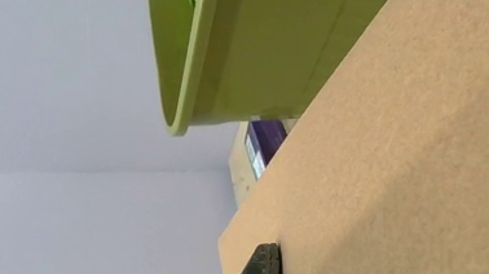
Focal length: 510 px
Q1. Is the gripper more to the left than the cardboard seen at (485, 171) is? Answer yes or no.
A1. Yes

